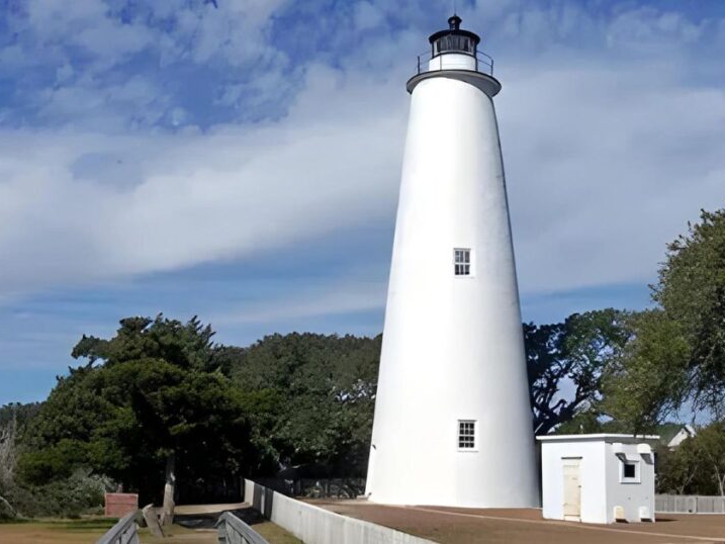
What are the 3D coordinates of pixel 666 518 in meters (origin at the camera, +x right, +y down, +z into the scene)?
(8.99, 7.28, 28.63)

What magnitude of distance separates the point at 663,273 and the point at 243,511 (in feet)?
69.2

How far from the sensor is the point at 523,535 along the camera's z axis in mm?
20323

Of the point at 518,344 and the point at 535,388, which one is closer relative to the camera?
the point at 518,344

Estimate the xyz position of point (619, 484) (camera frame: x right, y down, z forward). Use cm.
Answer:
(672, 557, 2540)

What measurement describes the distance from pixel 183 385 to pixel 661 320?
53.7 ft

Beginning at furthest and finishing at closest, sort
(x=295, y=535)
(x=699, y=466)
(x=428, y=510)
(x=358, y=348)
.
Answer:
(x=358, y=348), (x=699, y=466), (x=428, y=510), (x=295, y=535)

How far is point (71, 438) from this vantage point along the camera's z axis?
29.2 metres

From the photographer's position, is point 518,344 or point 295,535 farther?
point 518,344

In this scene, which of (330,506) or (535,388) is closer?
(330,506)

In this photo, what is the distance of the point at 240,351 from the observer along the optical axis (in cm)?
6983

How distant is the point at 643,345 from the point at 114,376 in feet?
56.2

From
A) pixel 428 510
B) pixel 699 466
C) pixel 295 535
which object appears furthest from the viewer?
pixel 699 466

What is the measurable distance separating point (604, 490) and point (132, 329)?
16.0 meters

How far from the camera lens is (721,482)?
38768 mm

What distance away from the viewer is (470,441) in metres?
28.9

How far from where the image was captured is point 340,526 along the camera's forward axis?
53.2ft

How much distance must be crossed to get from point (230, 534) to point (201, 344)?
30.5 meters

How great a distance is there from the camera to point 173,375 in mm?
28444

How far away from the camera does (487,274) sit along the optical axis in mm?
29734

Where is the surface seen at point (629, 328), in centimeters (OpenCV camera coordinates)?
(512, 108, 1860)

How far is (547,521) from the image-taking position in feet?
82.5

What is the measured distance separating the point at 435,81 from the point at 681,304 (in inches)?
707
